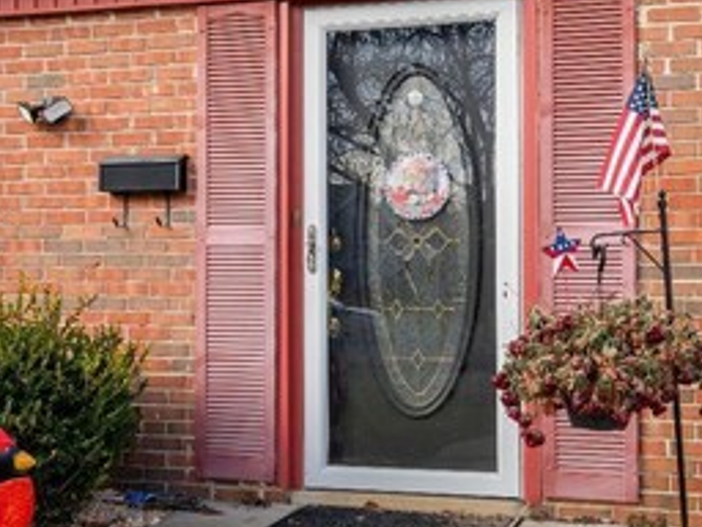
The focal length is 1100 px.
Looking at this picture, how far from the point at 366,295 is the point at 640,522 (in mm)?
1536

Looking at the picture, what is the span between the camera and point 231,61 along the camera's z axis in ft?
16.5

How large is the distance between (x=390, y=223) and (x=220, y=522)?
58.2 inches

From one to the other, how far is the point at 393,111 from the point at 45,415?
196 cm

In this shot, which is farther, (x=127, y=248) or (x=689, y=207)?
(x=127, y=248)

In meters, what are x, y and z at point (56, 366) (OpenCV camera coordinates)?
(-1.15, 0.40, 4.40)

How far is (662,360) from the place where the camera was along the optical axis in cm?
342

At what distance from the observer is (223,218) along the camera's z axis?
16.5ft

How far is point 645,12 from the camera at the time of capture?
14.6 feet

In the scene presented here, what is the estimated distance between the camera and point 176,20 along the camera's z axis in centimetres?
515

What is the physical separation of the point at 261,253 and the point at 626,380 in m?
2.05

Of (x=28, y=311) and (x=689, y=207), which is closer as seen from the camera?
(x=689, y=207)

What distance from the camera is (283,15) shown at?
496 centimetres

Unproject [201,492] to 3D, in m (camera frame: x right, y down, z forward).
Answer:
(-0.68, 1.04, 5.11)

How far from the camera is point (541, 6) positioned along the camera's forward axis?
4563mm

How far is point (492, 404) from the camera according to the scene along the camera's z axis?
477 cm

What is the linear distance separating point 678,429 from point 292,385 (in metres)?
1.89

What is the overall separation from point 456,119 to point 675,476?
1774 millimetres

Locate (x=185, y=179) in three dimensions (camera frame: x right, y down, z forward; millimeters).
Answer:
(-754, -383, 5092)

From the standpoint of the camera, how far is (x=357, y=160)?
16.4ft

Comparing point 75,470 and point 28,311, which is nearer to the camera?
point 75,470
